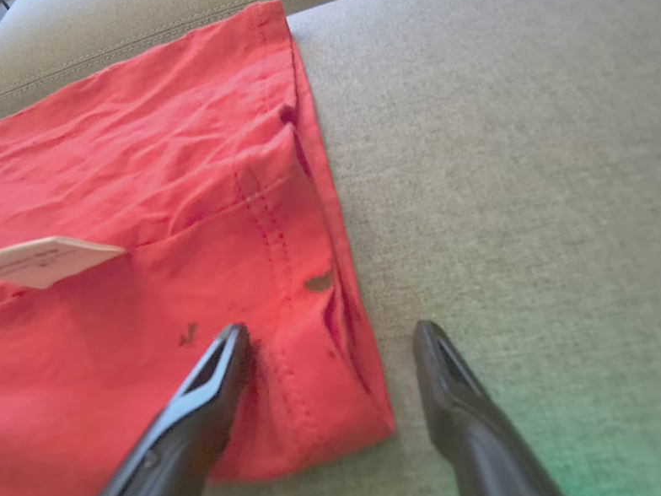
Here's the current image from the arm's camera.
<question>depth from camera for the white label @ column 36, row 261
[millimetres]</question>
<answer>125 mm</answer>
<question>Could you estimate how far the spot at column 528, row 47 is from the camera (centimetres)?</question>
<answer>16.3 cm</answer>
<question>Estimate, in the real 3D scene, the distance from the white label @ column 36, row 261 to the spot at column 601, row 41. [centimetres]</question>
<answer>20.8 cm</answer>
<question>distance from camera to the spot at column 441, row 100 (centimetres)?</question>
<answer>15.6 cm</answer>
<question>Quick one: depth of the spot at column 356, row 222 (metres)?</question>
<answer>0.133 m</answer>
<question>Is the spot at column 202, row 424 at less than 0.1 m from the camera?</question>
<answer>yes</answer>
